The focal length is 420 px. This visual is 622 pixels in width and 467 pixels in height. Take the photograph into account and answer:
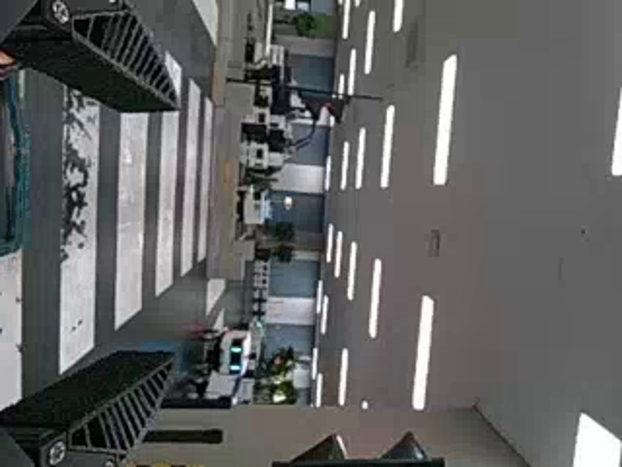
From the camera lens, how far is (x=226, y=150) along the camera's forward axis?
23.098 ft

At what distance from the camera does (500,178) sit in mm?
2995

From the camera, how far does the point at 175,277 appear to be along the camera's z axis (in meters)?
4.706

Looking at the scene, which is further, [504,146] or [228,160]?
[228,160]

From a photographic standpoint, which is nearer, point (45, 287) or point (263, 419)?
point (45, 287)

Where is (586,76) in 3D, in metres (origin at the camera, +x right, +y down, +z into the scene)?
(1.478, -0.844, 2.163)

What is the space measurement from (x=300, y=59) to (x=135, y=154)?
12182 mm

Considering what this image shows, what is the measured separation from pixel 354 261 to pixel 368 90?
3460 mm

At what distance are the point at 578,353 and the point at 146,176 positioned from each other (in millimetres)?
3264

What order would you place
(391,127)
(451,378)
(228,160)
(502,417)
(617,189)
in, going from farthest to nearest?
(228,160) > (391,127) > (451,378) > (502,417) > (617,189)

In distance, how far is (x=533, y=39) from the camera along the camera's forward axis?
8.839 feet

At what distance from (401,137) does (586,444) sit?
443.6cm

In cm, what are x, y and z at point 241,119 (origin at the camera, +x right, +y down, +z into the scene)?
(-132.5, -220.7, 823.3)

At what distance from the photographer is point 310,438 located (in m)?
2.684

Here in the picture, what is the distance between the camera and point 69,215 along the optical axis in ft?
7.658

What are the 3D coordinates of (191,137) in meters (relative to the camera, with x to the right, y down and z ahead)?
(-1.393, -1.130, 5.010)

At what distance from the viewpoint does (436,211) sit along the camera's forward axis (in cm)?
426.1

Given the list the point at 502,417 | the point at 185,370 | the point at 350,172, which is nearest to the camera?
the point at 502,417

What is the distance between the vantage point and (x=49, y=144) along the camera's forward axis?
2097 mm

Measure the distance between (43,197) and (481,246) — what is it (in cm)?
286.0

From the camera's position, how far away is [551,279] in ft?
7.711

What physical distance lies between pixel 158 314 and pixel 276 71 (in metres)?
6.193

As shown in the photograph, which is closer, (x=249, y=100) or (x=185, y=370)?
(x=185, y=370)
